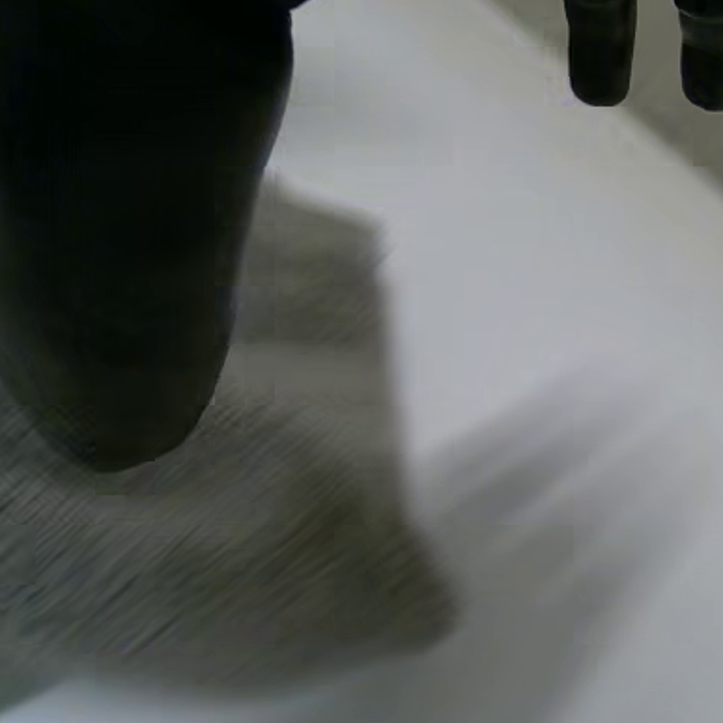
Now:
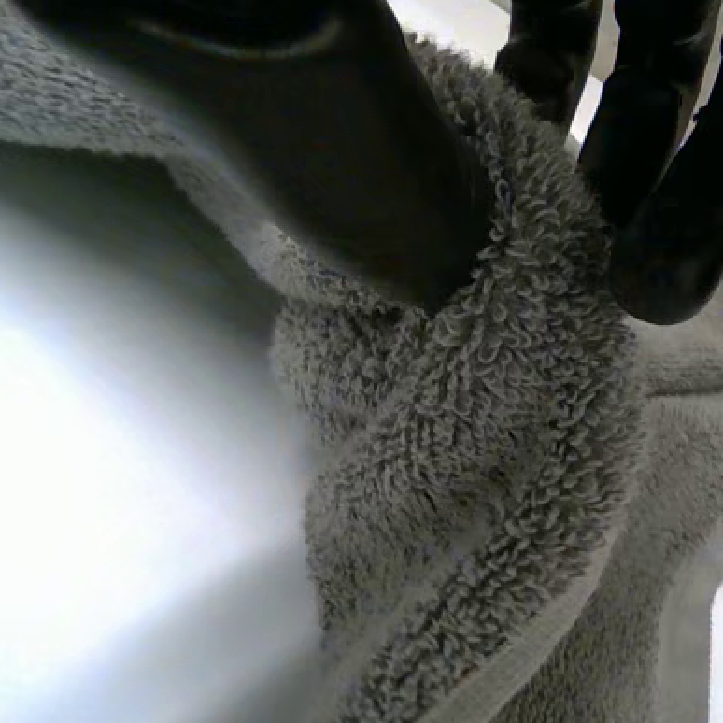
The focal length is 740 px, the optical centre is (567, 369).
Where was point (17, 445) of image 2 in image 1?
out of view
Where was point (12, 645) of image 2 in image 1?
out of view
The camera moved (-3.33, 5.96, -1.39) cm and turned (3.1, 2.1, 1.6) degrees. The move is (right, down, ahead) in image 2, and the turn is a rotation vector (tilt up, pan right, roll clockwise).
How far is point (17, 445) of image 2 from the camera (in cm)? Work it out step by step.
In image 1: out of view, so can't triangulate
Estimated depth ~ 26.3 cm
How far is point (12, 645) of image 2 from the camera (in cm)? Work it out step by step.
In image 1: out of view, so can't triangulate
Estimated depth ~ 22.2 cm
